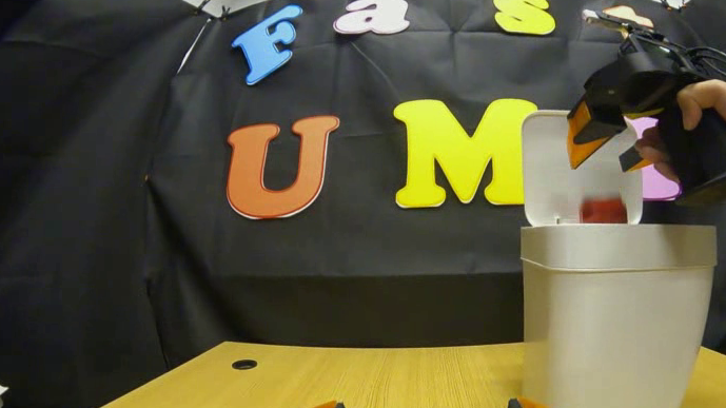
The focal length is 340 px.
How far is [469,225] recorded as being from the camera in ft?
2.221

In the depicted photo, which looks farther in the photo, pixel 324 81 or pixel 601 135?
pixel 324 81

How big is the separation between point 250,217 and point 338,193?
0.219 m

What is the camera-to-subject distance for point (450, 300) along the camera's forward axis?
633mm

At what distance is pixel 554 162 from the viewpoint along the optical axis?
15.87 inches

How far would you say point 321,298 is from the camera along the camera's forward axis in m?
0.688

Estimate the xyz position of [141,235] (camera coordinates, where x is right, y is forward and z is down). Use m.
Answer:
(-0.580, 0.739, 0.054)

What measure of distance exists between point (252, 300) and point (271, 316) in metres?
0.062

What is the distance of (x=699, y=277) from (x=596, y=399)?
16.4cm

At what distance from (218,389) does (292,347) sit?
233mm

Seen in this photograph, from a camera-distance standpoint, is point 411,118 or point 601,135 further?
point 411,118

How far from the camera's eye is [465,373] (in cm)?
47.2

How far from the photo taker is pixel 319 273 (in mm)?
703

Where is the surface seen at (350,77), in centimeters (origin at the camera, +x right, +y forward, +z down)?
(-4.5, 81.9, -37.2)

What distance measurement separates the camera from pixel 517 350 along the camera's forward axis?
545mm

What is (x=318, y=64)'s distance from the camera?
83.1 centimetres

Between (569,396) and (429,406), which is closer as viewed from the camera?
(569,396)
